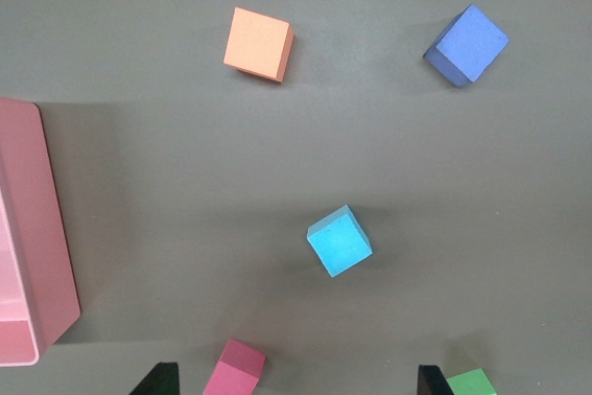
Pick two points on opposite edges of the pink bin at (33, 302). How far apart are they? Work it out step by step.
True size ≈ 31.7 cm
Edge pixels: (34, 106), (34, 363)
Size in pixels = 363 - 106 = 257 px
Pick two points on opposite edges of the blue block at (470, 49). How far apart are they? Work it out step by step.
True size ≈ 6.1 cm
Edge pixels: (446, 29), (488, 65)
Size in pixels = √((488 - 446)² + (65 - 29)²) = 55 px
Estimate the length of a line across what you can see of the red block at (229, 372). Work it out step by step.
True size ≈ 5.9 cm
Edge pixels: (216, 365), (255, 385)
Size in pixels = √((255 - 216)² + (385 - 365)²) = 44 px
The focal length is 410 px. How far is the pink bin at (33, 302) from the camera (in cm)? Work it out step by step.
Depth = focal length × true size / size in pixels = 410 × 31.7 / 257 = 50.6 cm
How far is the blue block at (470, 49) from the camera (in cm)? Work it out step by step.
Depth = focal length × true size / size in pixels = 410 × 6.1 / 55 = 45.5 cm
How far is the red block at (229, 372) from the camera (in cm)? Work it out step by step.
Depth = focal length × true size / size in pixels = 410 × 5.9 / 44 = 55.0 cm
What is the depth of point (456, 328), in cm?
58.5
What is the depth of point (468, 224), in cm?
54.8
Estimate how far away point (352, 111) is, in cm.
51.4
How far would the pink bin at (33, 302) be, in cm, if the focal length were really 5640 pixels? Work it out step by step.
Depth = focal length × true size / size in pixels = 5640 × 31.7 / 257 = 695.7 cm
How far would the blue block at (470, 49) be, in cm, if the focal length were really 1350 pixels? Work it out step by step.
Depth = focal length × true size / size in pixels = 1350 × 6.1 / 55 = 149.7 cm
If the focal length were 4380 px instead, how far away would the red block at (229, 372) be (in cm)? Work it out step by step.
Depth = focal length × true size / size in pixels = 4380 × 5.9 / 44 = 587.3 cm
